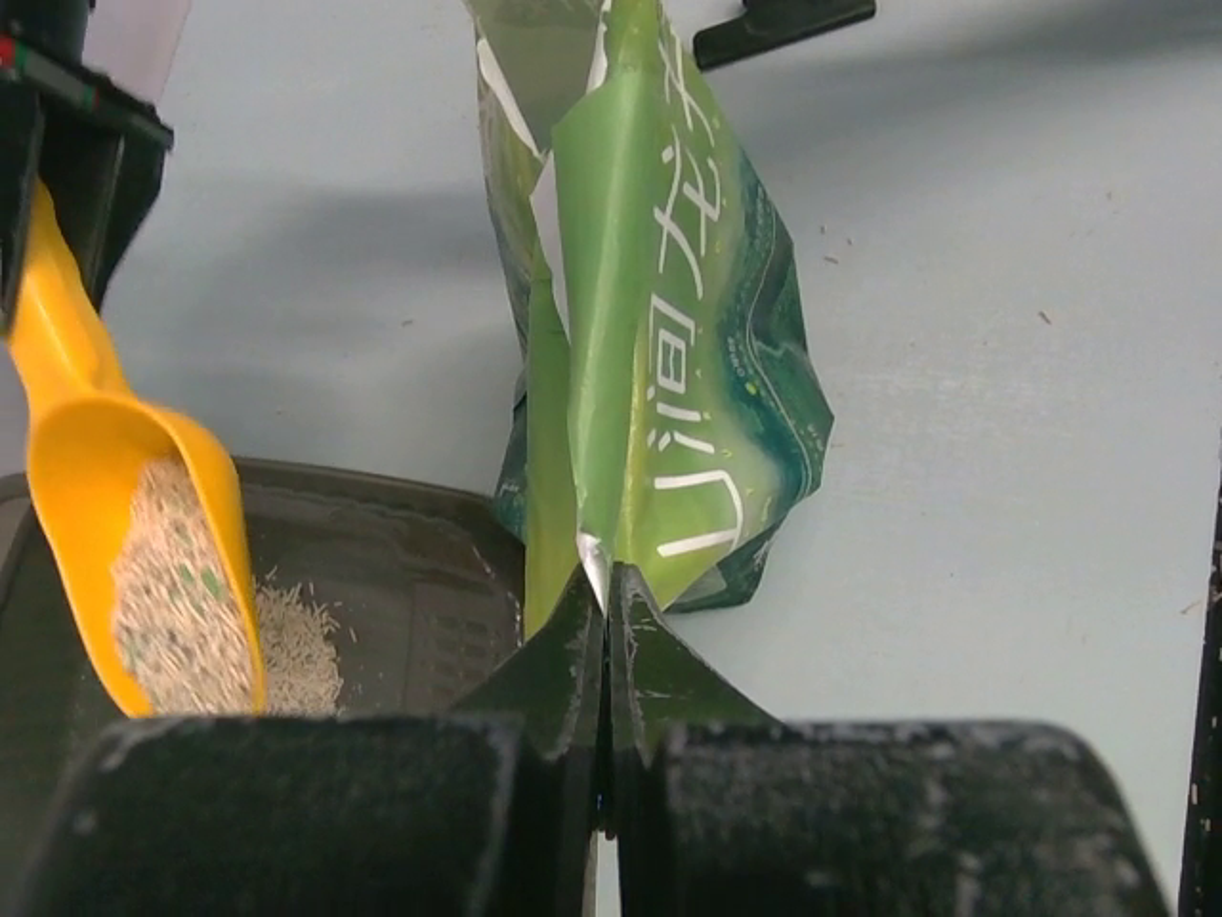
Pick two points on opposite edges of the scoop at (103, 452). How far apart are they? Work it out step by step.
Physical size ~ 5.7 cm
Endpoints: (27, 464), (212, 437)
Size in pixels = sqrt((212 - 27)**2 + (464 - 437)**2) = 187 px
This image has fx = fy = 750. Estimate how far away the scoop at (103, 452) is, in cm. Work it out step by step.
Depth = focal length * physical size / size in pixels = 750 * 5.7 / 187 = 22.9 cm
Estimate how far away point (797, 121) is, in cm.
41.6
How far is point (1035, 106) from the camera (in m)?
0.38
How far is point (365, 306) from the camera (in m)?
0.47
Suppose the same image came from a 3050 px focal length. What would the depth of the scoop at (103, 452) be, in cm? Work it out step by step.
Depth = focal length * physical size / size in pixels = 3050 * 5.7 / 187 = 93.0 cm
